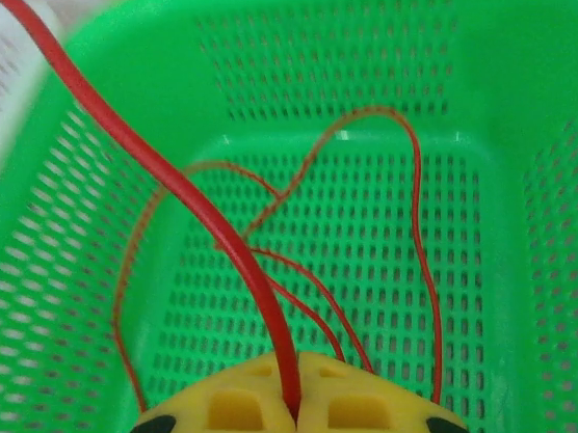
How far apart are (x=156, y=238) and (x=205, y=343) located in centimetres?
7.1

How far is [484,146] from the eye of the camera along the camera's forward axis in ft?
0.714

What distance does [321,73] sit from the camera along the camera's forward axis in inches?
8.71

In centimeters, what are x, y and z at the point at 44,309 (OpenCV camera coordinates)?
(-11.2, 4.3, 18.8)

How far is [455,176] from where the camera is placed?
0.724ft

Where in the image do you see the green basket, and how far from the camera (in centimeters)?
(327, 36), 20.3 centimeters

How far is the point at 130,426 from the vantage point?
21.1 centimetres

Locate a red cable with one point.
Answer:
(172, 182)

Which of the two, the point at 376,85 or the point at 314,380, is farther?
the point at 376,85

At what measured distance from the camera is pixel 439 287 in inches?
7.84

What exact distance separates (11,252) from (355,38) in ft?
0.611

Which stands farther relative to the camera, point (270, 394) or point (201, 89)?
point (201, 89)

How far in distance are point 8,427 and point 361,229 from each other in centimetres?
18.5

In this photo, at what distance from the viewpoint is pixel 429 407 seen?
66mm

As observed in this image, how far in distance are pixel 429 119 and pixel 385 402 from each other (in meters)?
0.192

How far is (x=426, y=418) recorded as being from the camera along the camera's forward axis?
6.2 cm

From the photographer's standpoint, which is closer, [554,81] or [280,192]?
[554,81]

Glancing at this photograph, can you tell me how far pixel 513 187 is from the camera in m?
0.200

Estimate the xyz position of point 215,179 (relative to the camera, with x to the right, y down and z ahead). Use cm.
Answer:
(-4.7, -2.4, 26.3)
